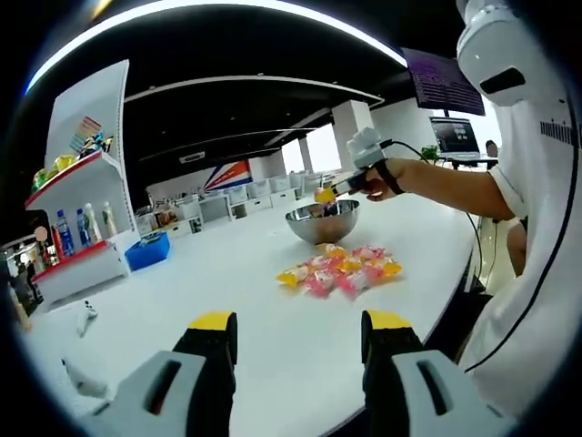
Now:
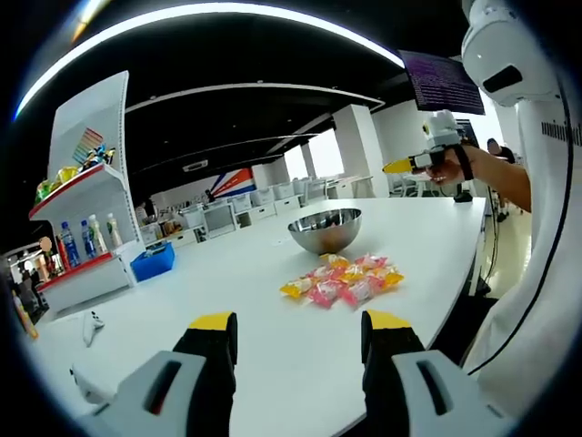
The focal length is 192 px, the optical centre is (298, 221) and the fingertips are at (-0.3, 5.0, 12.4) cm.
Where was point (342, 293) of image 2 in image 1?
[339, 282]
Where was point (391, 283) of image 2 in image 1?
[389, 273]
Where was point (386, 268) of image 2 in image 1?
[384, 258]
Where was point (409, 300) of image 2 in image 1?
[408, 291]
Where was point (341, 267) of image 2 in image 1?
[339, 256]
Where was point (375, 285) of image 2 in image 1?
[373, 275]
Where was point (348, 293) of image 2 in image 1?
[346, 282]
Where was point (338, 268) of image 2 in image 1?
[336, 257]
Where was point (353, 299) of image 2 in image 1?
[350, 289]
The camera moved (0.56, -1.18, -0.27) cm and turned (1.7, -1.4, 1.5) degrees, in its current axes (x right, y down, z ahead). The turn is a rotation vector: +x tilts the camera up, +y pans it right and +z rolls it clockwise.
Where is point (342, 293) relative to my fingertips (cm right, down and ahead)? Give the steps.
Match in image 1: (339, 282)
Lens distortion: small
Without the rotation = (339, 282) rotated by (-1.7, 1.4, -1.5) degrees = (346, 288)
Disparity in y = 288 - 293 = -5 px, too small to triangulate
Depth by eye ≈ 29.6 cm
Right of the camera ≈ 7.3 cm
Down from the camera ≈ 11.9 cm
Offset = (right, down, depth) - fingertips = (7.3, 11.9, 29.6) - (-0.3, 5.0, 12.4) = (7.6, 6.9, 17.2) cm
If I closed now, would that point be between the fingertips? no
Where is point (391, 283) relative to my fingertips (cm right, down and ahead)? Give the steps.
Match in image 1: (389, 273)
Lens distortion: too large to triangulate
Depth by eye ≈ 27.4 cm
Right of the camera ≈ 15.2 cm
Down from the camera ≈ 10.1 cm
Offset = (right, down, depth) - fingertips = (15.2, 10.1, 27.4) - (-0.3, 5.0, 12.4) = (15.5, 5.1, 15.0) cm
If I closed now, would that point be between the fingertips? no
